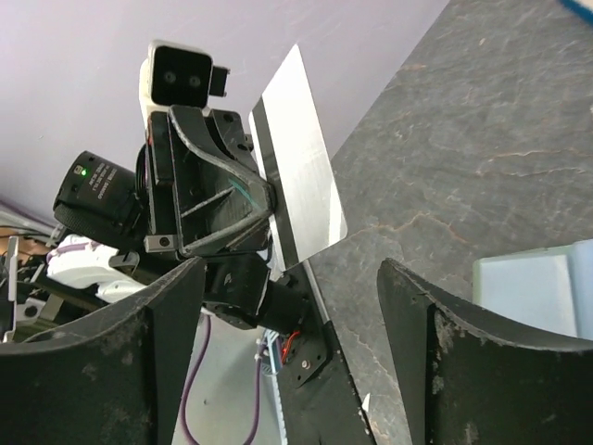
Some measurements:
Does the black strip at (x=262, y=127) lie more than 2 inches from the gripper's line of approach? True or false? Answer: false
Hey, the place where the black strip at (x=262, y=127) is: how would the white credit card at (x=308, y=222) have to move to get there, in the camera's left/right, up/down and forward/back? (in inches) Positive means left and up and forward. Answer: [0.8, 1.9, 1.2]
